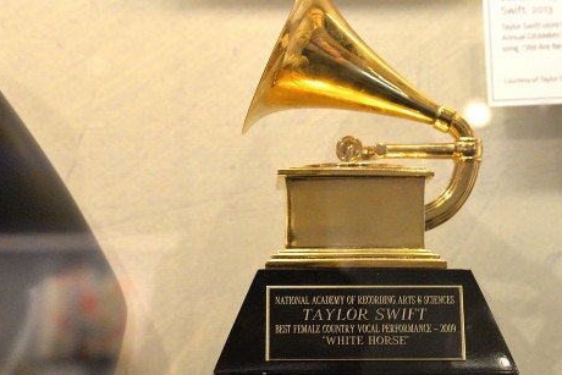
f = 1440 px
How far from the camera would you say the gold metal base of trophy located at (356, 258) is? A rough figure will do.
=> About 34 inches.
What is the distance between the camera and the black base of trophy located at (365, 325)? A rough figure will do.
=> About 34 inches.
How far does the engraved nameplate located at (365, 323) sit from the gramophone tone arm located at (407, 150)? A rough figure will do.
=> About 5 inches.
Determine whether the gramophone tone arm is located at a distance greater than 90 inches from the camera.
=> No.
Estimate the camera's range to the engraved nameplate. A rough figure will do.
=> About 34 inches.
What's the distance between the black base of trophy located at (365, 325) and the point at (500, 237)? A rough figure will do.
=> About 7 inches.
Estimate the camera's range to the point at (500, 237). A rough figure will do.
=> About 39 inches.
